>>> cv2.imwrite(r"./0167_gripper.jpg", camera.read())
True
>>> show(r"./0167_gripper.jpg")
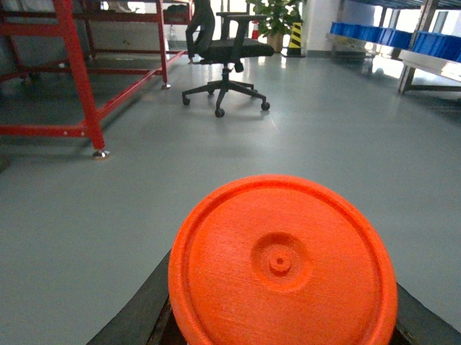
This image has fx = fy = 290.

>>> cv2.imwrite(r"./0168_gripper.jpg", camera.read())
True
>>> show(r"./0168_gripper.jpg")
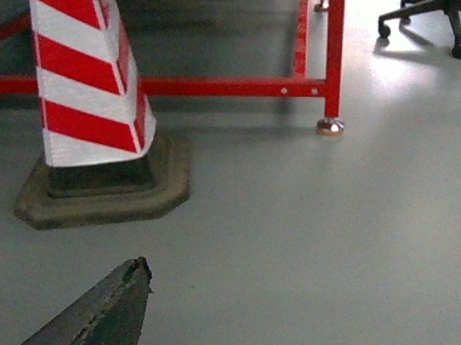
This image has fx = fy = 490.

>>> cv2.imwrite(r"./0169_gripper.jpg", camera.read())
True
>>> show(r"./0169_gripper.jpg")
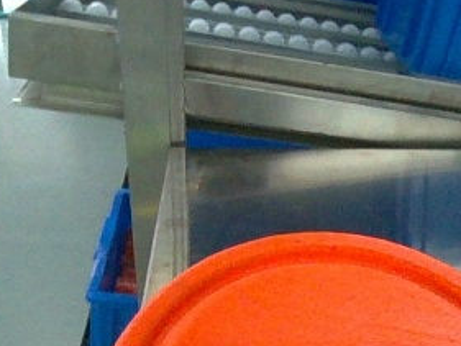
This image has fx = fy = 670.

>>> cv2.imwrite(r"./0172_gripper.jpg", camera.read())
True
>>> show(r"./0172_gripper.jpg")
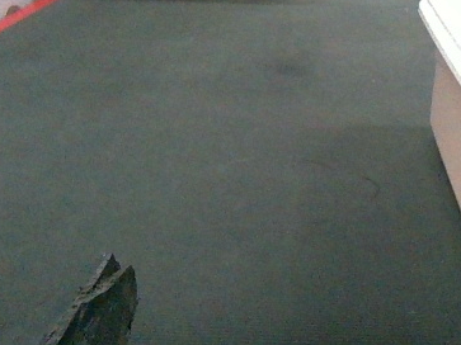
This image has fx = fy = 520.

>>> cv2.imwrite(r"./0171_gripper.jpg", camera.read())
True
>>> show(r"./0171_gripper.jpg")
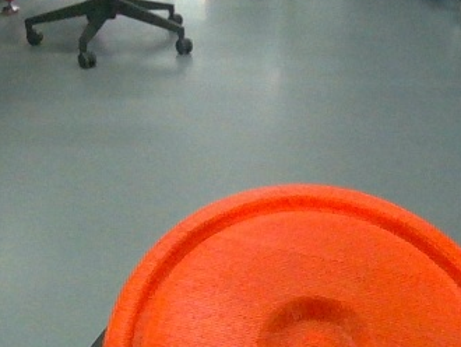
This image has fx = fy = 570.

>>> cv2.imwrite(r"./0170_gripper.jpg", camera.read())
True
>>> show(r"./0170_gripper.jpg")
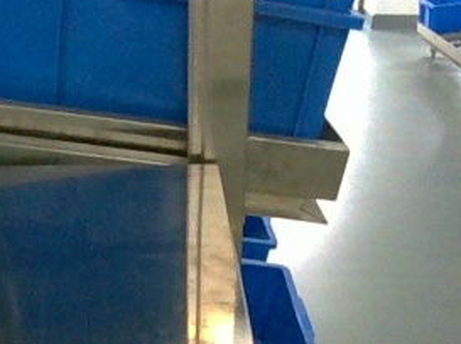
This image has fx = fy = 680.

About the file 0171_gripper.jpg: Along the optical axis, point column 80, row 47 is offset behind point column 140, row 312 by 188 cm.
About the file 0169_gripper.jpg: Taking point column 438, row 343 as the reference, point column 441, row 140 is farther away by 71 cm.
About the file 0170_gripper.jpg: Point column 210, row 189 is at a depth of 71 cm.
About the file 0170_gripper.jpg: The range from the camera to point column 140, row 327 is 47 cm.
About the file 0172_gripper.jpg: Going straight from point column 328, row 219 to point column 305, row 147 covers 13 cm.
